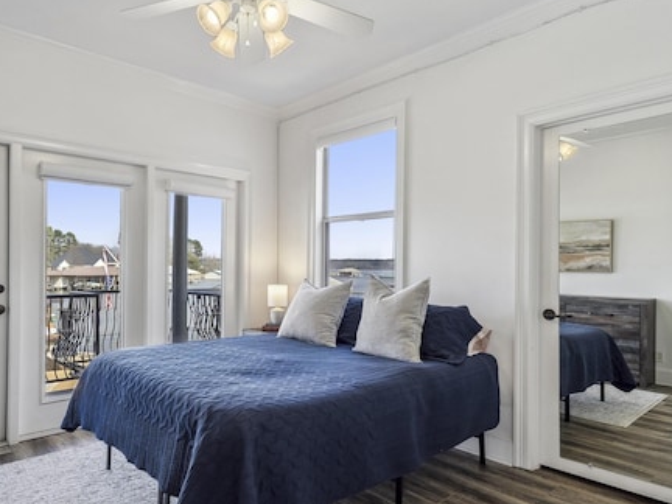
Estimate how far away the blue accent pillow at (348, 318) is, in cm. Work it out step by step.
Opposite edges: (355, 296), (345, 345)
Actual size ≈ 34.2 cm
Apparent size = √((355 - 345)² + (345 - 296)²) = 50 px
Focal length ≈ 470 px
Distance = focal length × actual size / apparent size = 470 × 34.2 / 50 = 321.5 cm
